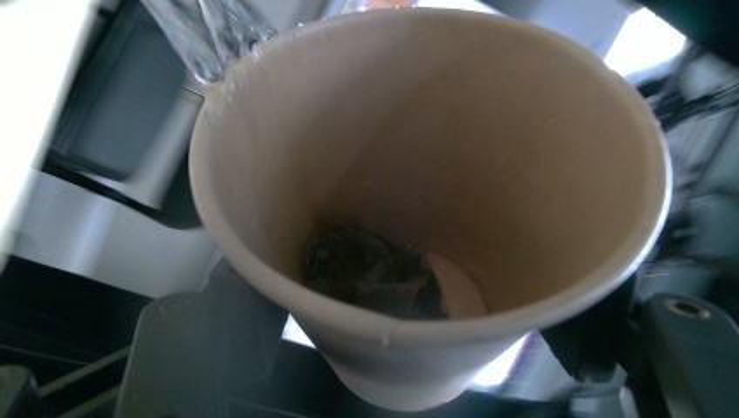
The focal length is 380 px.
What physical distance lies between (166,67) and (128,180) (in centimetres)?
31.6

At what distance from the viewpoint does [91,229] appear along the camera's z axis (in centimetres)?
115.6

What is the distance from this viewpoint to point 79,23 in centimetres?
30.7

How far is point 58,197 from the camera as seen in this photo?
1.12 metres

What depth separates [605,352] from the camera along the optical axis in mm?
72

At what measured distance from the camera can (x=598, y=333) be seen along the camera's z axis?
7.1 cm

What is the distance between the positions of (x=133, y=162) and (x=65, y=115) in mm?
222

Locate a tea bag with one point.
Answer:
(370, 267)

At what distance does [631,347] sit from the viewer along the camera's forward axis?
0.07 m

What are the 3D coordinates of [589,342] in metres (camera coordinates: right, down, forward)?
(0.043, 0.026, 0.073)

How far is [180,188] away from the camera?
2.628ft

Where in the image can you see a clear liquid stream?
(203, 35)

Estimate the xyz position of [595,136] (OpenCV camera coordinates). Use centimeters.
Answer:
(4.5, -1.4, 7.5)

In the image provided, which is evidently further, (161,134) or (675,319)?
(161,134)

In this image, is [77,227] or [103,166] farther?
[77,227]

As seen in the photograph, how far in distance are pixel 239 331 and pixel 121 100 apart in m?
0.98

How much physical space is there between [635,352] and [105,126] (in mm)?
1012

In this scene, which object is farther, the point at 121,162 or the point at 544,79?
the point at 121,162

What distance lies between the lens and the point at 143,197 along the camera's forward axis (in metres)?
0.85
